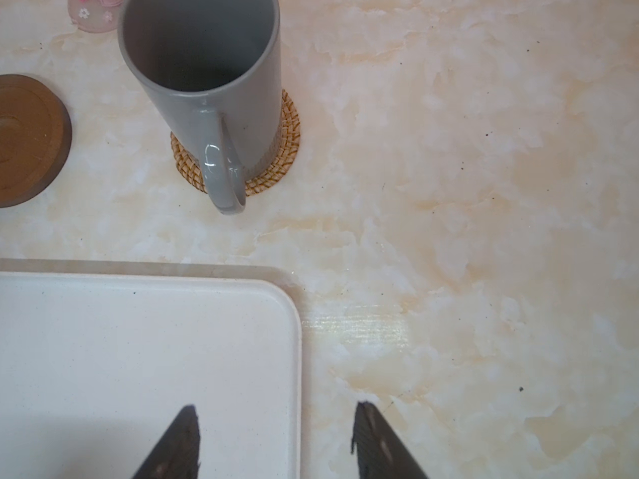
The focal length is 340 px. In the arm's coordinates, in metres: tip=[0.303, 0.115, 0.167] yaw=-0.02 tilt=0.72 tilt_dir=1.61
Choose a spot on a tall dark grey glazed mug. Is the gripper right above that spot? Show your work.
Tall dark grey glazed mug: at (198, 26)
Where the gripper would land: (283, 364)
Offset right in the picture ≈ -0.046 m
Offset up in the picture ≈ 0.188 m
Picture right, in the arm's axes = (cos(yaw), sin(yaw)) = (cos(-0.02), sin(-0.02)) = (1.000, -0.020)
Picture up, in the arm's axes = (-sin(yaw), cos(yaw)) = (0.020, 1.000)
Move = offset right · picture right + offset up · picture up = -0.046 · (1.000, -0.020) + 0.188 · (0.020, 1.000) = (-0.042, 0.189) m
New position = tip + move = (0.303, 0.115) + (-0.042, 0.189) = (0.261, 0.304) m
Distance to move = √((-0.042)² + 0.189²) = 0.194 m
Lined up (within 0.02 m)? 0.194 ≥ 0.02, so no
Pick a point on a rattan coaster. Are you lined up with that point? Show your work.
Rattan coaster: at (269, 177)
Where the gripper would land: (283, 364)
Offset right in the picture ≈ -0.009 m
Offset up in the picture ≈ 0.131 m
Picture right, in the arm's axes = (cos(yaw), sin(yaw)) = (cos(-0.02), sin(-0.02)) = (1.000, -0.020)
Picture up, in the arm's axes = (-sin(yaw), cos(yaw)) = (0.020, 1.000)
Move = offset right · picture right + offset up · picture up = -0.009 · (1.000, -0.020) + 0.131 · (0.020, 1.000) = (-0.006, 0.131) m
New position = tip + move = (0.303, 0.115) + (-0.006, 0.131) = (0.297, 0.246) m
Distance to move = √((-0.006)² + 0.131²) = 0.131 m
Lined up (within 0.02 m)? 0.131 ≥ 0.02, so no
